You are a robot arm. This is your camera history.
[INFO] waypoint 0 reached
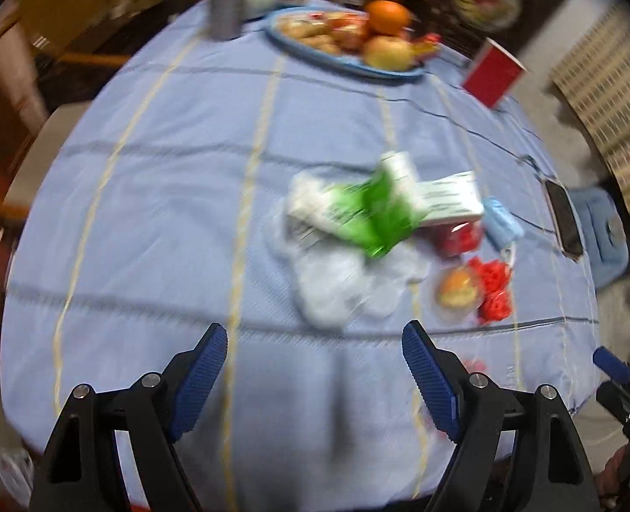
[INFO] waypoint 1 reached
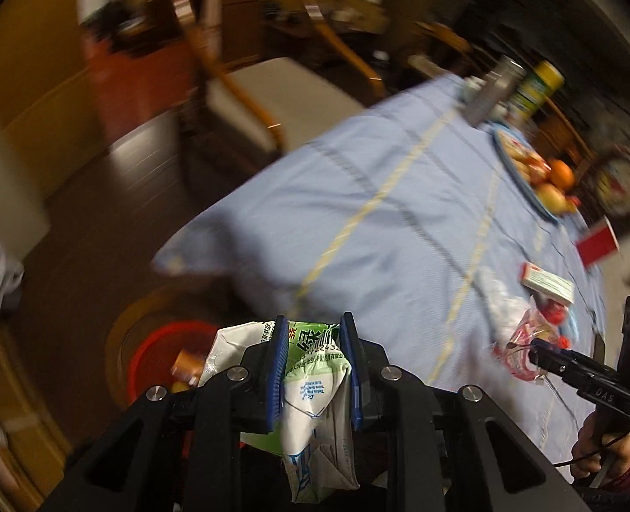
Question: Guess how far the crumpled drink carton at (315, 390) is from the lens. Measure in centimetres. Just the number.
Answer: 8.3

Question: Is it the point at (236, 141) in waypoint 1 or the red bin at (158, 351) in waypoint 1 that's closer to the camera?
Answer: red bin at (158, 351) in waypoint 1

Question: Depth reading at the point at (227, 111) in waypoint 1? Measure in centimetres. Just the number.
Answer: 64.8

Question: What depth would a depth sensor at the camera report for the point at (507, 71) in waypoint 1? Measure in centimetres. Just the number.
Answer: 36.4

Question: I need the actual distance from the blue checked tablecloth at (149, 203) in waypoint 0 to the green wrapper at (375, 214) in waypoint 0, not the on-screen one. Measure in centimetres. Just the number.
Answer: 19.4

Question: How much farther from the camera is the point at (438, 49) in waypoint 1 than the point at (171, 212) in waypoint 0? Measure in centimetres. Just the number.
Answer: 134.1

